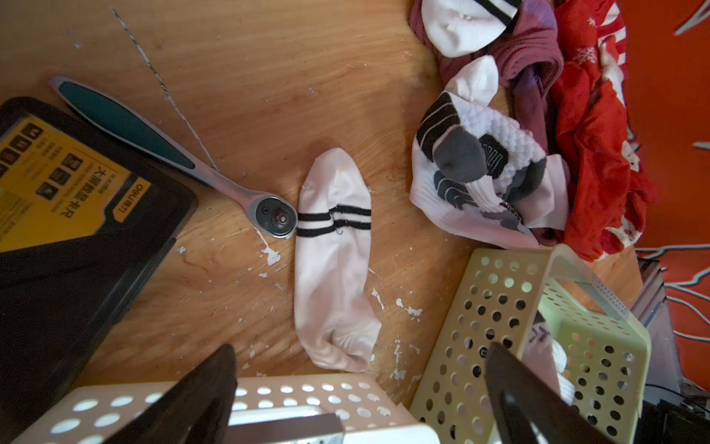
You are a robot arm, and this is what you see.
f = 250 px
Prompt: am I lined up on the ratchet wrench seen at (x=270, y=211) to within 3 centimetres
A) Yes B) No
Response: B

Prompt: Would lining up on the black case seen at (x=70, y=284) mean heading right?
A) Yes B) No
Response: B

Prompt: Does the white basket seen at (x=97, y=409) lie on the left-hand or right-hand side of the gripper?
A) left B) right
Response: A

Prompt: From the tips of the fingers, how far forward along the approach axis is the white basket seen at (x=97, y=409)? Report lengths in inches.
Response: 0.3 inches

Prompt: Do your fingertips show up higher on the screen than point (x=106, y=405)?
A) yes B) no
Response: A

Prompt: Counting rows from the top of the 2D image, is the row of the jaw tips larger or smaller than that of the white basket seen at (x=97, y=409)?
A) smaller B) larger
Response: A

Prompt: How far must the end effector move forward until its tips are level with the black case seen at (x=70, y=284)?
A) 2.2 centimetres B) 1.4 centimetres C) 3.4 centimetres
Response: C

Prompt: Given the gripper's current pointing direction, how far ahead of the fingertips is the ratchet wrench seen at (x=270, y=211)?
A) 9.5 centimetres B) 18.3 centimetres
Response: A

